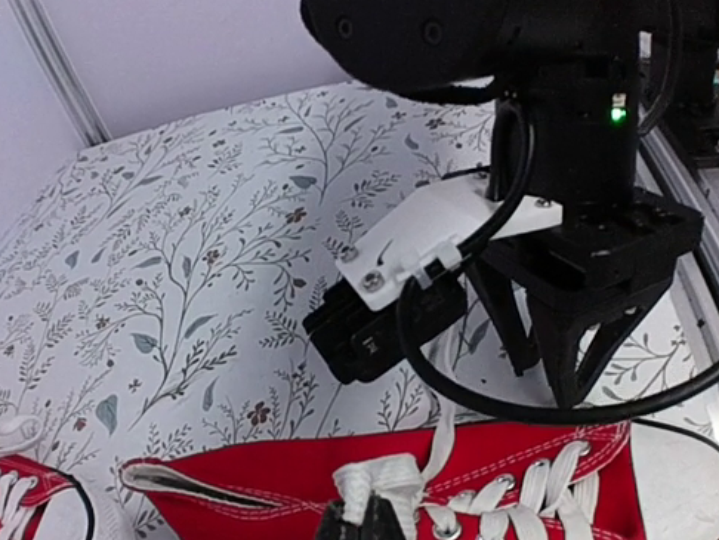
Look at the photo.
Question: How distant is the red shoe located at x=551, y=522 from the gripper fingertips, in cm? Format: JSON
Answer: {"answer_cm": 9}

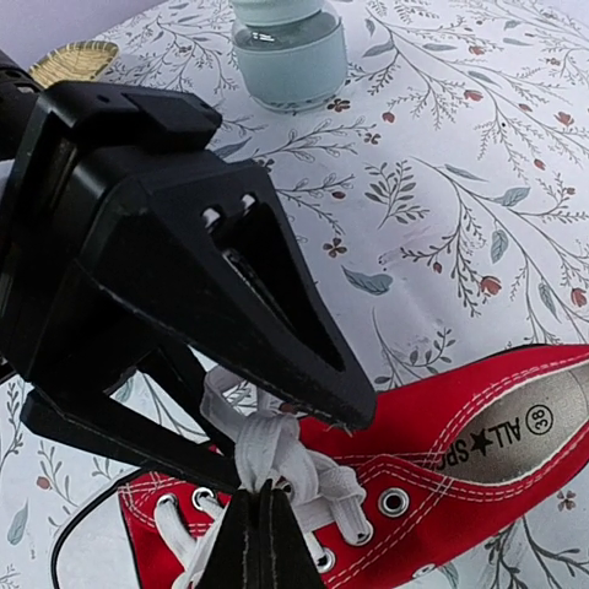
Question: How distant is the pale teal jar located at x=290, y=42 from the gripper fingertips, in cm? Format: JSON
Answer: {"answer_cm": 26}

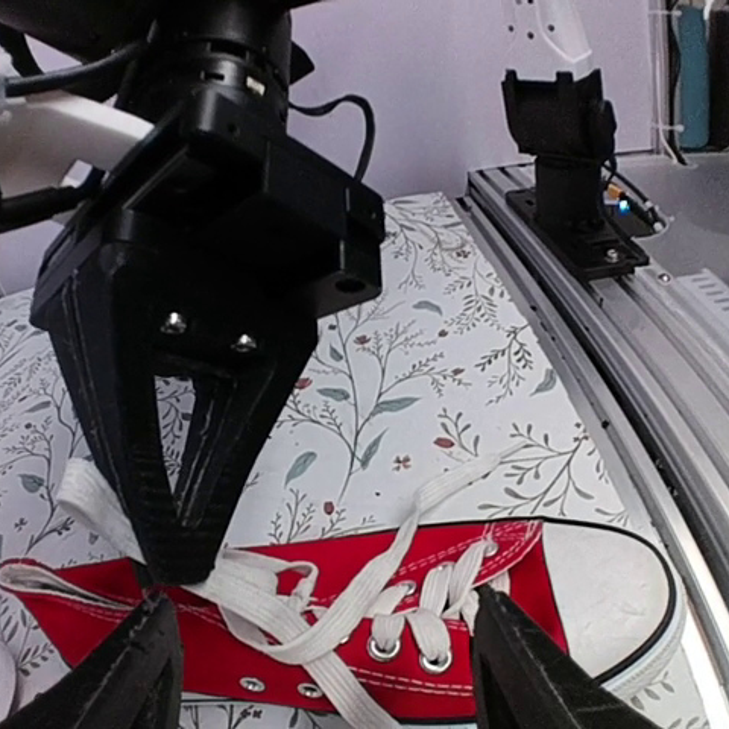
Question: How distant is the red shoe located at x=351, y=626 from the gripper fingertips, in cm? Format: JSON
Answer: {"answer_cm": 6}

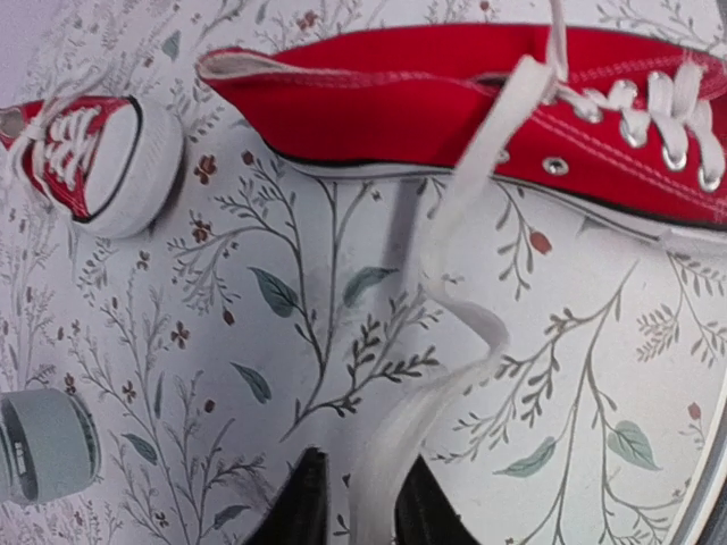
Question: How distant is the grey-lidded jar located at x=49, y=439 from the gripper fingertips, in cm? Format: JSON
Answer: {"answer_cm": 22}

